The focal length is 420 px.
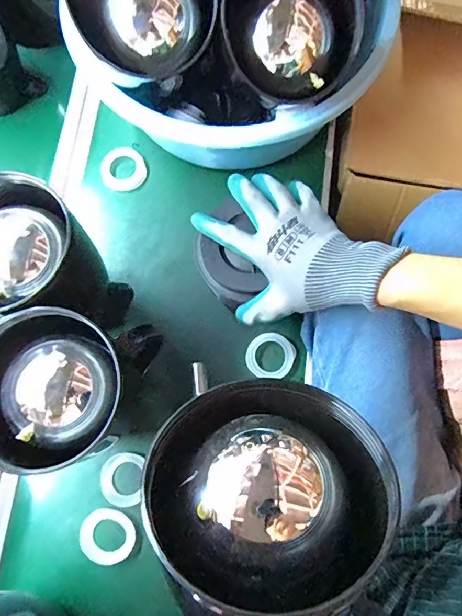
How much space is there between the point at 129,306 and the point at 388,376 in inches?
12.79

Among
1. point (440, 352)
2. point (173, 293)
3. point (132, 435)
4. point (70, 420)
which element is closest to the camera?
point (70, 420)

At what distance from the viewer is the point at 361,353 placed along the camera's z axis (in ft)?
1.35

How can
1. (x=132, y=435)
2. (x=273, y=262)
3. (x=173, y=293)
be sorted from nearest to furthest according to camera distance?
1. (x=273, y=262)
2. (x=132, y=435)
3. (x=173, y=293)

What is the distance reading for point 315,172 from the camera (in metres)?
0.59

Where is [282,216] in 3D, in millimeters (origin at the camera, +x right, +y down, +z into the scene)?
(50, -88, 408)

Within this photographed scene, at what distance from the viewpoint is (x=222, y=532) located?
21.3 centimetres

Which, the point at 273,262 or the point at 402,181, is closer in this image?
the point at 273,262

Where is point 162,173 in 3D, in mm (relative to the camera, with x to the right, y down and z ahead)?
(-93, -183, 582)

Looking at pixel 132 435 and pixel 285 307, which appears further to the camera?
pixel 132 435

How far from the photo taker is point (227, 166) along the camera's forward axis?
1.865 feet

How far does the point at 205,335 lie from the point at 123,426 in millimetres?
156

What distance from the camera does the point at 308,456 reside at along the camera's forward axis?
0.799ft

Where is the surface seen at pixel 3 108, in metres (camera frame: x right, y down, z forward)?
(-0.318, -0.278, 0.606)

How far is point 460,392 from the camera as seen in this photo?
431 mm

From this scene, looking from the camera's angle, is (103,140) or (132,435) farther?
(103,140)

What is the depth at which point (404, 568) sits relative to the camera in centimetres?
37.3

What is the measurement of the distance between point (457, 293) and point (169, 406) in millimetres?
357

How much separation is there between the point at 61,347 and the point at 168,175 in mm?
312

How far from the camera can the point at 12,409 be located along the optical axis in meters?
0.34

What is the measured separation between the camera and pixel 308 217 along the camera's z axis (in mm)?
408

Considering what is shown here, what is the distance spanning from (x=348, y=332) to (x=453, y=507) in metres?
0.23

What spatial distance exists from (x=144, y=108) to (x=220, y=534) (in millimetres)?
417
